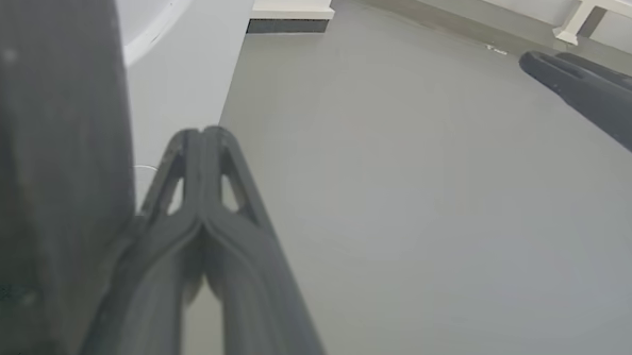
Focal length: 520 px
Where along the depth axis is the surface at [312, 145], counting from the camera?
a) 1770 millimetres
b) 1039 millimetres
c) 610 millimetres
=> b
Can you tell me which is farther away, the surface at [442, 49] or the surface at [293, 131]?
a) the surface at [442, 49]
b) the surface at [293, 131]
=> a
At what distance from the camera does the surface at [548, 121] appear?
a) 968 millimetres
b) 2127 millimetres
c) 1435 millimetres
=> c
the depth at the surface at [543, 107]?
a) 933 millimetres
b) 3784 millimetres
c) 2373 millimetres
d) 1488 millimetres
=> d
